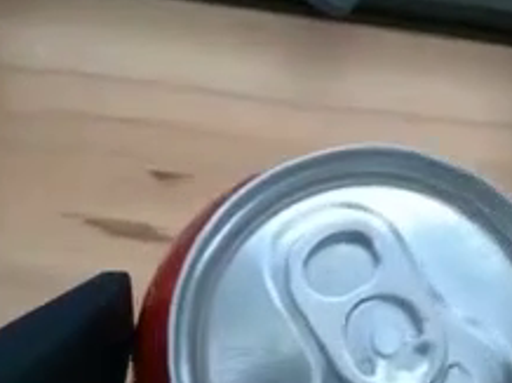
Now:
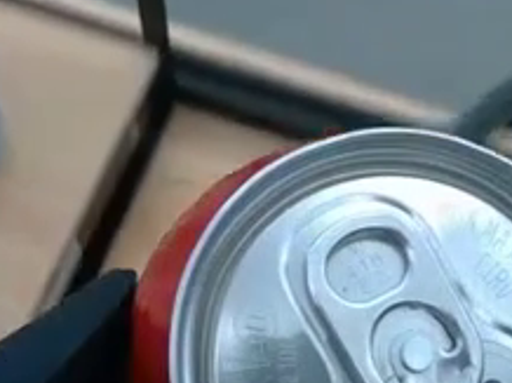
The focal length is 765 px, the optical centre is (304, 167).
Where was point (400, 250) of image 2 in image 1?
moved
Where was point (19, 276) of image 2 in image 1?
out of view
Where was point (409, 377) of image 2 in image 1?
moved
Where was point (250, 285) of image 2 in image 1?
moved
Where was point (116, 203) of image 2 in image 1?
out of view
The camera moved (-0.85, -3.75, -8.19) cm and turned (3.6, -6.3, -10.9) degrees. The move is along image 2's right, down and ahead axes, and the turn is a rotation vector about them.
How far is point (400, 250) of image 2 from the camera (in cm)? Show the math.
Match in image 1: it moved, so can't triangulate
Depth by eye ≈ 9.0 cm
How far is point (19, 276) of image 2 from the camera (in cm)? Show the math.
Match in image 1: out of view, so can't triangulate
Depth by eye ≈ 26.5 cm
